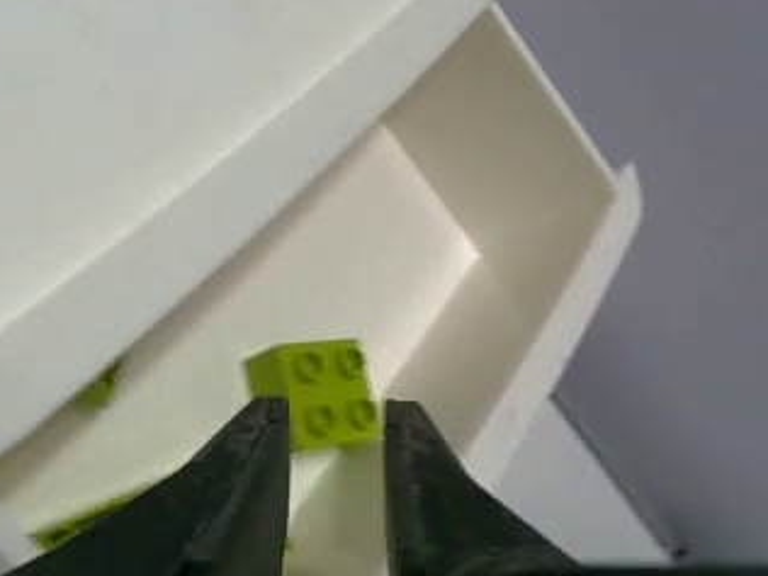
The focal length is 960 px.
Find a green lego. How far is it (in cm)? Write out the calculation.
Pixel: (324, 375)
Endpoints: (305, 344), (320, 447)
Apparent size = sqrt((320 - 305)**2 + (447 - 344)**2) = 104 px
Physical size ~ 3.1 cm
Depth = focal length * physical size / apparent size = 960 * 3.1 / 104 = 28.6 cm
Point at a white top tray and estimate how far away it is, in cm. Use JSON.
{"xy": [1, 13], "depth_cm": 18.2}
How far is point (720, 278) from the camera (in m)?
0.60
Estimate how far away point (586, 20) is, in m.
0.55
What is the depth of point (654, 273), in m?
0.62
